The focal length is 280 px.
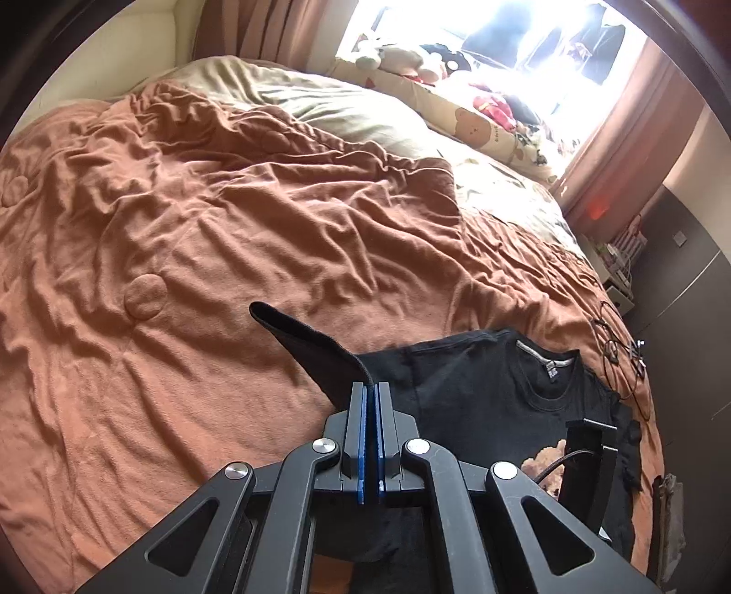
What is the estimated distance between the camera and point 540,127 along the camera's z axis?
1037mm

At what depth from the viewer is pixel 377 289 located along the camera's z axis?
33.9 cm

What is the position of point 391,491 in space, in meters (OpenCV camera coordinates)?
(0.007, 0.047, 0.065)

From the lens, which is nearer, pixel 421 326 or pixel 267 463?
pixel 267 463

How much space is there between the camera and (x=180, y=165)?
1.014 feet

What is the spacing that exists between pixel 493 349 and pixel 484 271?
0.501 feet

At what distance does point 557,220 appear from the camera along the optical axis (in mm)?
891

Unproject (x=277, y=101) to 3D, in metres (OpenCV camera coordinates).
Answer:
(-0.211, -0.504, 0.493)

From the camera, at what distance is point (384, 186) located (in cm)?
46.1

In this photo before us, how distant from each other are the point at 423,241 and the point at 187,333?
314 millimetres

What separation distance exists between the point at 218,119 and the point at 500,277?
0.57m

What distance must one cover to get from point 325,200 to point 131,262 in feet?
0.92

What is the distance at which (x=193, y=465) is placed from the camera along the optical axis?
0.17 m

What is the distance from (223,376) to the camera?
0.23m

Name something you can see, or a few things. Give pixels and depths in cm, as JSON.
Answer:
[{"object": "brown bed cover", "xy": [228, 238], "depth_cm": 28.3}, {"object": "black T-shirt", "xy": [484, 379], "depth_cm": 31.1}]

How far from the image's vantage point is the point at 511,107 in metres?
0.98

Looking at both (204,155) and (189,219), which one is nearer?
(189,219)

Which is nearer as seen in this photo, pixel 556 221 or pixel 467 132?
pixel 556 221
